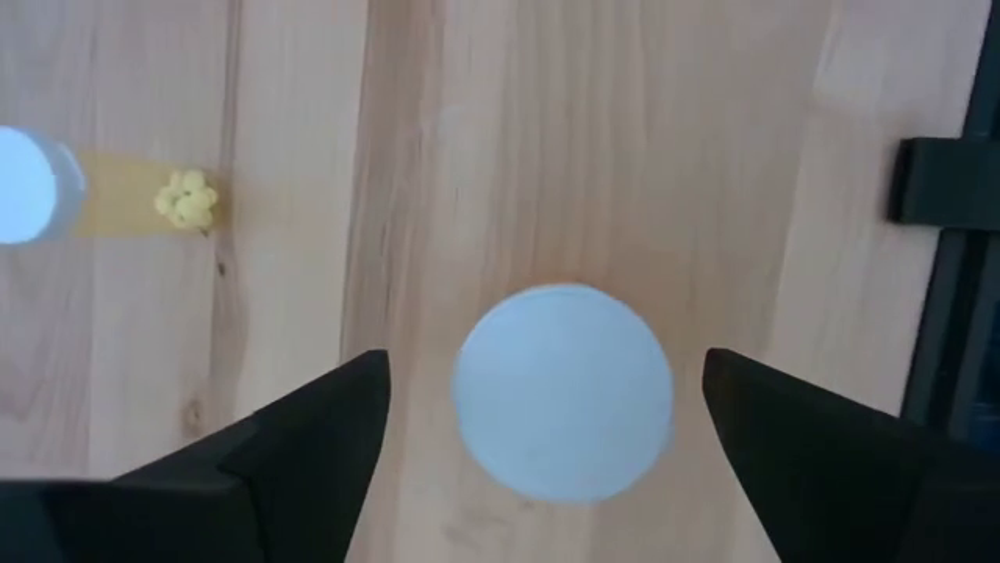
Width-wise, the white-capped bottle comes in at 44 mm.
The picture puts the white-capped bottle at a depth of 101 mm.
